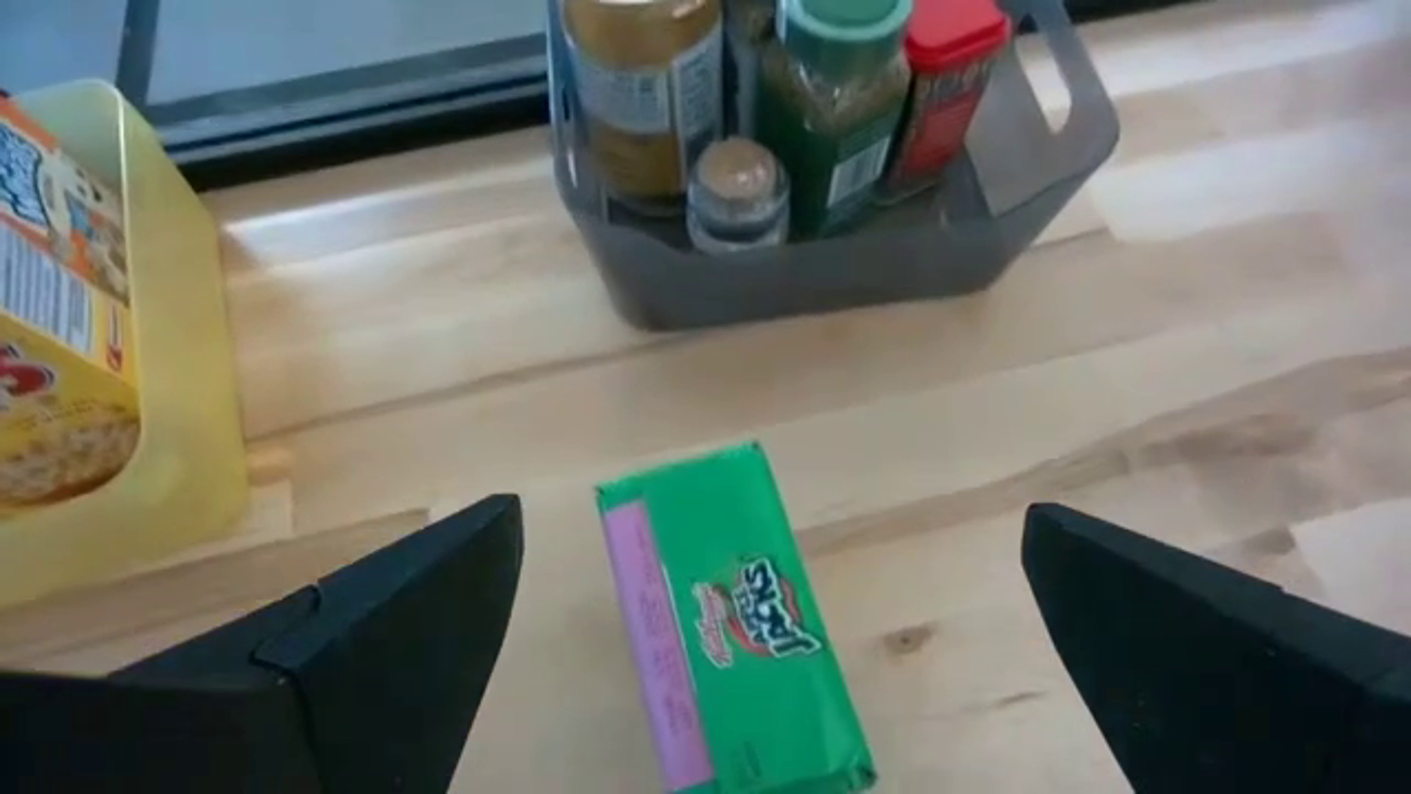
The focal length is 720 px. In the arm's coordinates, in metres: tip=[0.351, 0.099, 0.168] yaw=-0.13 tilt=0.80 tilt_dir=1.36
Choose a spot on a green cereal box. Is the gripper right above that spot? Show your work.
Green cereal box: pixel (757, 728)
Where the gripper would land: (748, 581)
Error right in the image ≈ 0.001 m
Error up in the image ≈ -0.028 m
Image right, in the arm's axes = (cos(yaw), sin(yaw)) = (cos(-0.13), sin(-0.13)) = (0.992, -0.130)
Image up, in the arm's axes = (-sin(yaw), cos(yaw)) = (0.130, 0.992)
Move = error right × image right + error up × image up = 0.001 × (0.992, -0.130) + (-0.028) × (0.130, 0.992) = (-0.003, -0.028) m
Target = tip + move = (0.351, 0.099) + (-0.003, -0.028) = (0.348, 0.071) m
Length of the move = √((-0.003)² + (-0.028)²) = 0.028 m
Lined up (within 0.02 m)? 0.028 ≥ 0.02, so no
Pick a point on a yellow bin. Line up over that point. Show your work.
Yellow bin: pixel (168, 506)
Where the gripper would land: (748, 581)
Error right in the image ≈ -0.192 m
Error up in the image ≈ 0.046 m
Image right, in the arm's axes = (cos(yaw), sin(yaw)) = (cos(-0.13), sin(-0.13)) = (0.992, -0.130)
Image up, in the arm's axes = (-sin(yaw), cos(yaw)) = (0.130, 0.992)
Move = error right × image right + error up × image up = -0.192 × (0.992, -0.130) + 0.046 × (0.130, 0.992) = (-0.184, 0.071) m
Target = tip + move = (0.351, 0.099) + (-0.184, 0.071) = (0.167, 0.170) m
Length of the move = √((-0.184)² + 0.071²) = 0.197 m
Lined up already (within 0.02 m)? 0.197 ≥ 0.02, so no
